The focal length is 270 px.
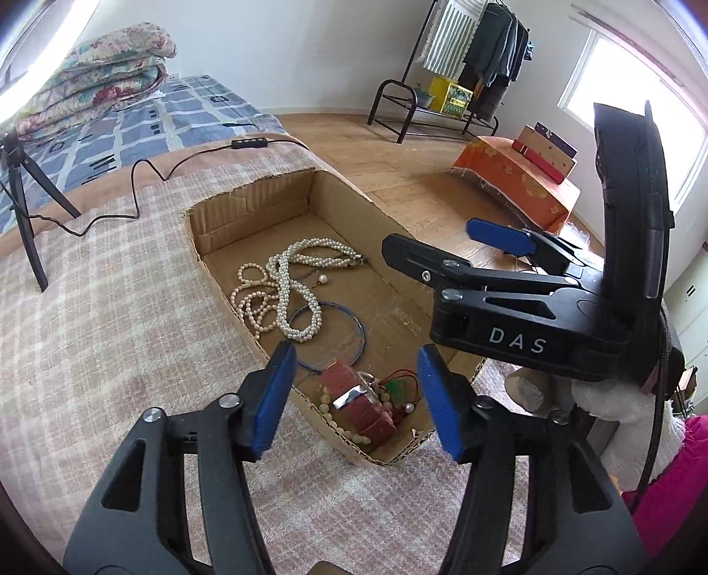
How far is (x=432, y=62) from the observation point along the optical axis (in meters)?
1.333

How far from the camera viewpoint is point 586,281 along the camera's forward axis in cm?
10.2

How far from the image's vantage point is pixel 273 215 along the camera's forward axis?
298mm

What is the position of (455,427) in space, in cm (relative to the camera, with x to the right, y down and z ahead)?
(3.1, 4.5, 7.1)

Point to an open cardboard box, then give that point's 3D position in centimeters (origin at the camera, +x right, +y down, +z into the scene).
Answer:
(257,199), at (-10.4, -8.4, 26.9)

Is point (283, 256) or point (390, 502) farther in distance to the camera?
point (283, 256)

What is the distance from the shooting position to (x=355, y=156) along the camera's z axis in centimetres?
128.3

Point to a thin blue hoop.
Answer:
[350, 321]

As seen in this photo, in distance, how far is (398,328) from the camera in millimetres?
260

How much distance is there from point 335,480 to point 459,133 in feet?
9.838

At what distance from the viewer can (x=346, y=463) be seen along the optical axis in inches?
6.88

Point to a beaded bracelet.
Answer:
(339, 430)

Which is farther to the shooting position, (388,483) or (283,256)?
(283,256)

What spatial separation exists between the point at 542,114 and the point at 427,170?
2088mm

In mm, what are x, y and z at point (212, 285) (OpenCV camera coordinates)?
(-110, 5, 189)

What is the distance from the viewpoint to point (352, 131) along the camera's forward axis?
1.539 m

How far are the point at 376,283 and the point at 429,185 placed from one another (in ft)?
3.790

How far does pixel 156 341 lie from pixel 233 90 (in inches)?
62.67

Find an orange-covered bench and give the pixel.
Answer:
(518, 186)

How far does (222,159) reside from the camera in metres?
0.387

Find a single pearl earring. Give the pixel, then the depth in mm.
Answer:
(323, 279), 271 mm

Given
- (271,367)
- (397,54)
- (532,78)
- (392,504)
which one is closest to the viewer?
(271,367)
